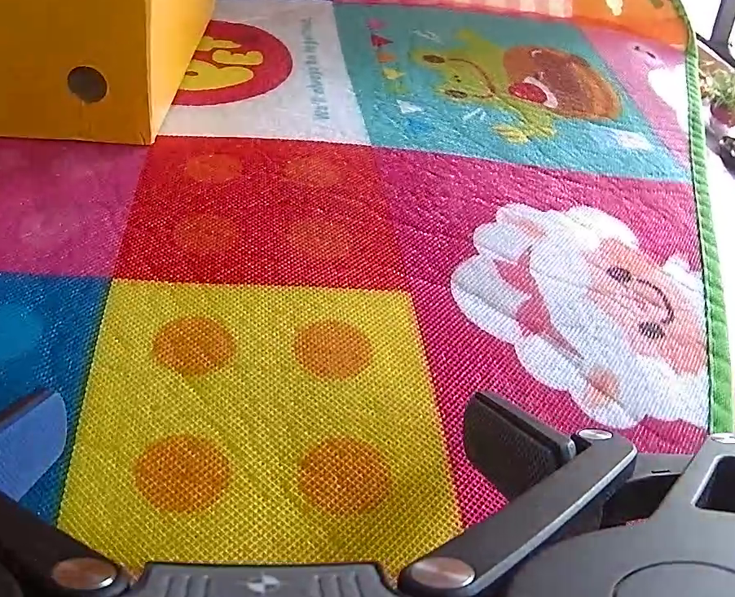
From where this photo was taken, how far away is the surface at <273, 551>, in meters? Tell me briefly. About 0.135 m.
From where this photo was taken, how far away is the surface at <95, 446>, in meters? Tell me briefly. About 0.144 m.
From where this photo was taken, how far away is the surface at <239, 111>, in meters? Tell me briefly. About 0.285 m.
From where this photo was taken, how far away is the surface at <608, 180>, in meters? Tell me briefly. About 0.295 m.
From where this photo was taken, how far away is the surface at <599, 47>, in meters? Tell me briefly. About 0.407 m.
